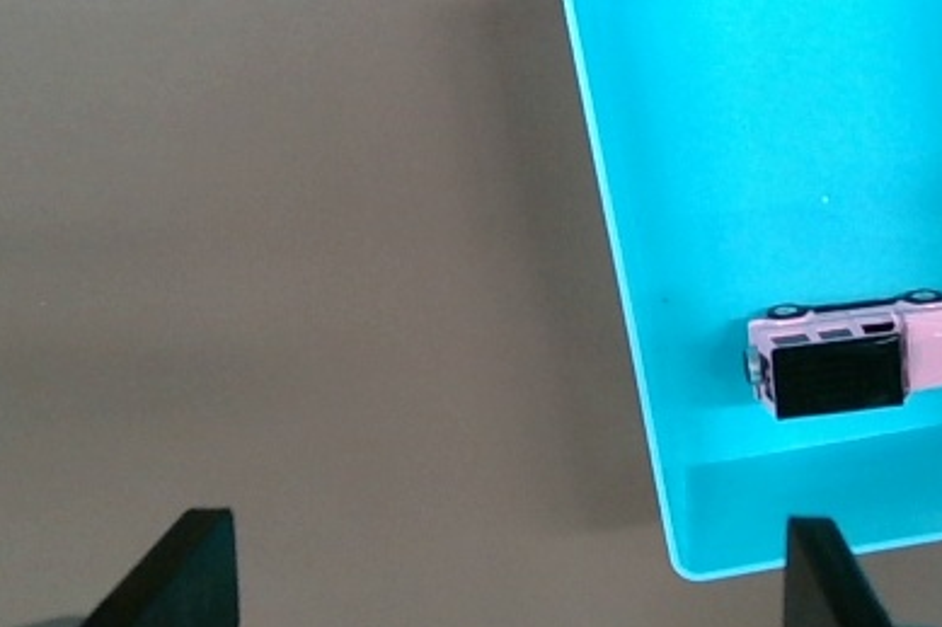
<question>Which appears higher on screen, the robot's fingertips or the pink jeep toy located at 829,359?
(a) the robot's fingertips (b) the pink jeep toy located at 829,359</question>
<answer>b</answer>
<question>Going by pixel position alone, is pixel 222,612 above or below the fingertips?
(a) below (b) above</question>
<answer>a</answer>
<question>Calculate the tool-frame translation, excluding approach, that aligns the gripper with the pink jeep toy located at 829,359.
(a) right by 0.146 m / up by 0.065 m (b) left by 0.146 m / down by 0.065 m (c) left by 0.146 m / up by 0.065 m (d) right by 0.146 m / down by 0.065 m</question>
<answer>d</answer>
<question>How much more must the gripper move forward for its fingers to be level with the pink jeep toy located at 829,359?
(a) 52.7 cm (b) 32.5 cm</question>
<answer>b</answer>
